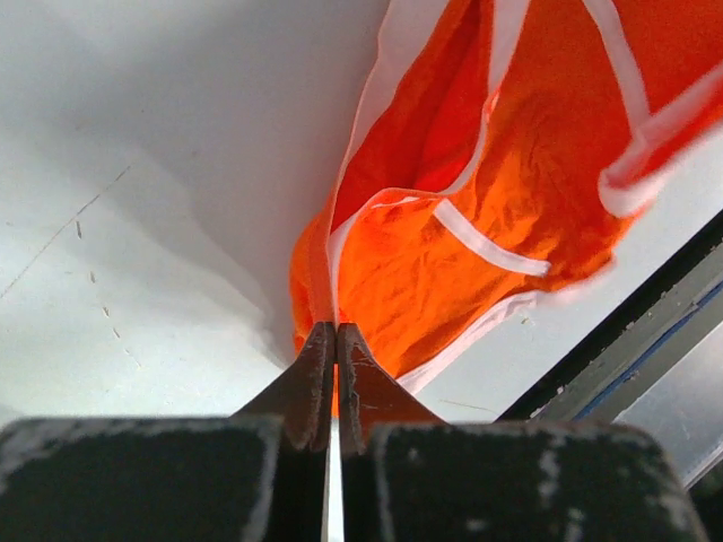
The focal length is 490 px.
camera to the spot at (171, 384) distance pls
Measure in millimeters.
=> 212
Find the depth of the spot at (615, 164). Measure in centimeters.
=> 25.7
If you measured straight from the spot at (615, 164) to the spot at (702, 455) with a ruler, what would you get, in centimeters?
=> 64.6
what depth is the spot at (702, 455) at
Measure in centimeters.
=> 69.9
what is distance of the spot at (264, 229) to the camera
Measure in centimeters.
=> 19.7
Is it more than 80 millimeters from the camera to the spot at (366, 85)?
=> yes
